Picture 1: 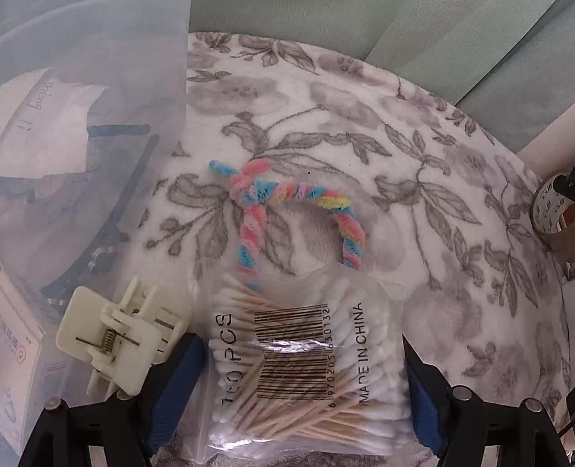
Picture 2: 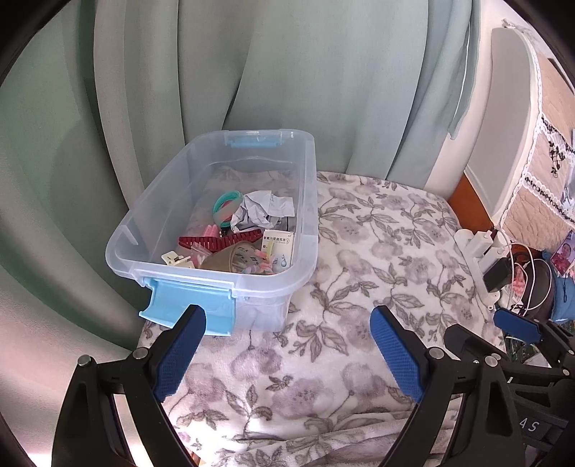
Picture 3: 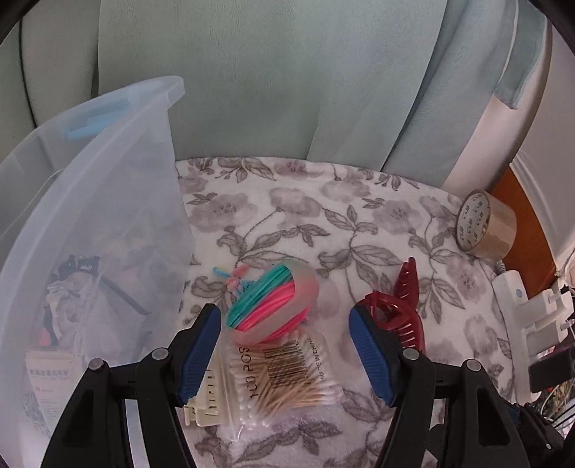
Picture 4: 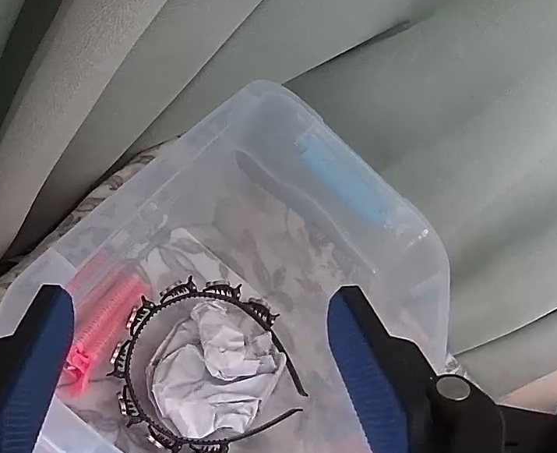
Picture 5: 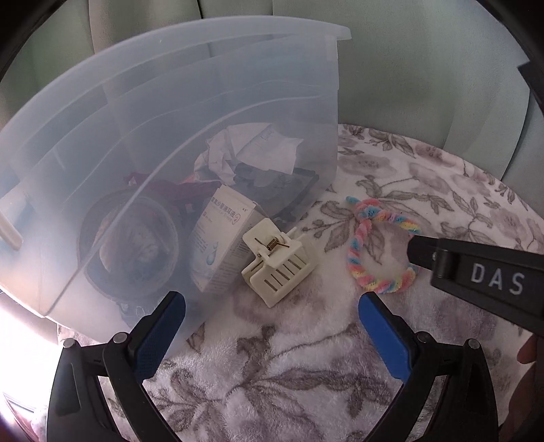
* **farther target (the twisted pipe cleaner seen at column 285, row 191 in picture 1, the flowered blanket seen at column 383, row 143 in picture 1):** the flowered blanket
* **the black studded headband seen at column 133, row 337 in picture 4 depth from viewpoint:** 0.312 m
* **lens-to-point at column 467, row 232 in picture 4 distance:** 0.499 m
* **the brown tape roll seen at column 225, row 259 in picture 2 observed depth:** 0.247 m
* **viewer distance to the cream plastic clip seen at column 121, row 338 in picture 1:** 0.070 m
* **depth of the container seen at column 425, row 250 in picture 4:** 0.376 m
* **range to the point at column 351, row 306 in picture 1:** 0.102 m
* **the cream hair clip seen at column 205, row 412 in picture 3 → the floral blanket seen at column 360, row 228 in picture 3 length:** 0.238 m
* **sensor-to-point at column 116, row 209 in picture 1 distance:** 0.111 m
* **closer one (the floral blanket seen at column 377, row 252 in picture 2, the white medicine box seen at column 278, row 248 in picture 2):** the white medicine box
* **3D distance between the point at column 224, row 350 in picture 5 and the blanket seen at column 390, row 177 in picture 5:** 0.243 m
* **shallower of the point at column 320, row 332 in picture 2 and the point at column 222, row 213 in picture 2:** the point at column 320, row 332 in picture 2
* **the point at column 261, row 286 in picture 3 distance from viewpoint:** 0.125 m
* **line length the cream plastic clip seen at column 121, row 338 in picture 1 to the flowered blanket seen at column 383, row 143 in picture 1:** 0.202 m
